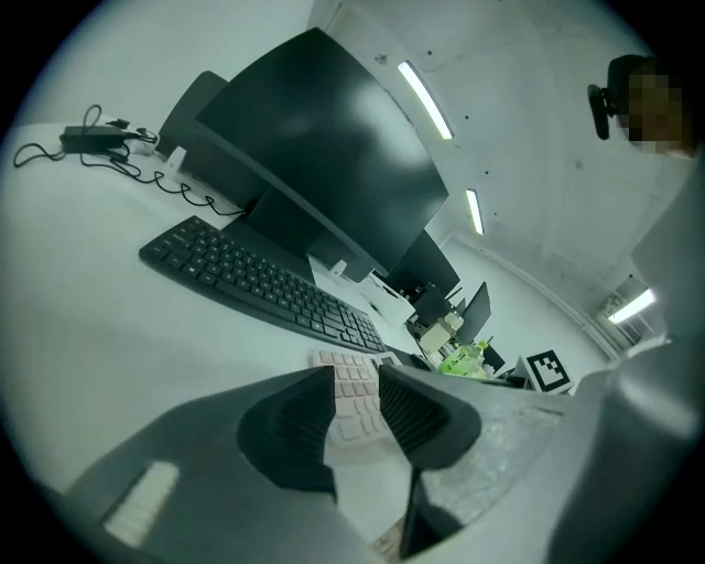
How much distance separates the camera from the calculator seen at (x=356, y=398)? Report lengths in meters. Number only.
0.164
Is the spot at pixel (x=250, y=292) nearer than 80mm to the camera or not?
no
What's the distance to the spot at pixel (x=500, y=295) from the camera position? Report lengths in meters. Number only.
2.537
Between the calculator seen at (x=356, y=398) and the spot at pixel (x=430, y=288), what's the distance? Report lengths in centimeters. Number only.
79.4
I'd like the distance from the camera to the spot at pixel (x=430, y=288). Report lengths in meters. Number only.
0.840
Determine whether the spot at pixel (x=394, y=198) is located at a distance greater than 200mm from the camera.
yes
